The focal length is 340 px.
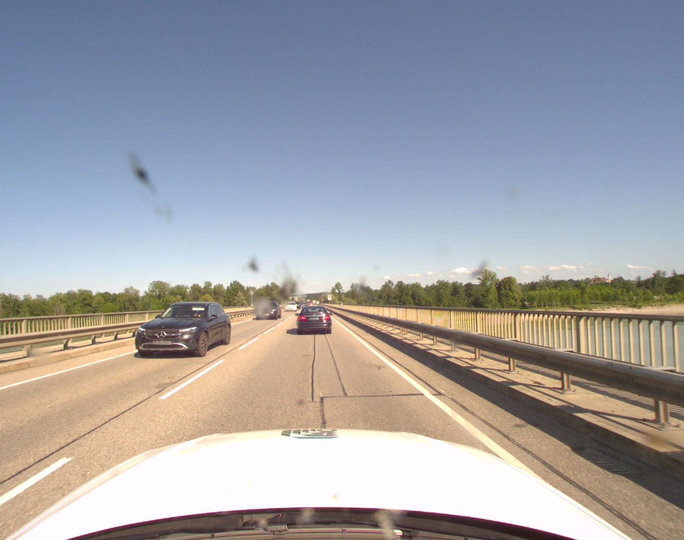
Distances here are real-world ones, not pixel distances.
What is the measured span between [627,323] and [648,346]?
0.39 metres

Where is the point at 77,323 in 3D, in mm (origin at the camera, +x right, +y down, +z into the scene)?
(-9747, 1909, 11442)

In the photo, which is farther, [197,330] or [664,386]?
[197,330]

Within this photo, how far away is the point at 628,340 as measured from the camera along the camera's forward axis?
5.49 m

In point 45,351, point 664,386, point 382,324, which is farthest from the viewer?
point 382,324

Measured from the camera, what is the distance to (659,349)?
16.9ft

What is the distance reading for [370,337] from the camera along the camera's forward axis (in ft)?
47.8

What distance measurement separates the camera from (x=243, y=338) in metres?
14.6

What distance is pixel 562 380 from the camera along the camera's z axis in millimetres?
5219

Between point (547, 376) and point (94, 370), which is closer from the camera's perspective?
point (547, 376)

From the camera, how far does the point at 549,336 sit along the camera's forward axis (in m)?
7.26

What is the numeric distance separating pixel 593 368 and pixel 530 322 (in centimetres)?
384

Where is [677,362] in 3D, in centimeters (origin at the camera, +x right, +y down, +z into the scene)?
(436, 123, 495)

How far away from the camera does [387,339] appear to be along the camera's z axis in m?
14.0

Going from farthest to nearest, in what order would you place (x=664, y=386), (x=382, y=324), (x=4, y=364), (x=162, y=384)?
(x=382, y=324) → (x=4, y=364) → (x=162, y=384) → (x=664, y=386)

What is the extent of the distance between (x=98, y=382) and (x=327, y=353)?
232 inches

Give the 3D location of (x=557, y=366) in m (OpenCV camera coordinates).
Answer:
(2.84, 1.30, 4.84)

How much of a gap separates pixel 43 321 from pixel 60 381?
5582 millimetres

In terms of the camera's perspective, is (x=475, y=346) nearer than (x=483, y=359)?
Yes

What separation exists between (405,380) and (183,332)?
6240mm

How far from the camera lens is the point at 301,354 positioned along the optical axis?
999 centimetres

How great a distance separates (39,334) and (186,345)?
12.2 ft

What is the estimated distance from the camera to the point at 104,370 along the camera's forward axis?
7.20 m
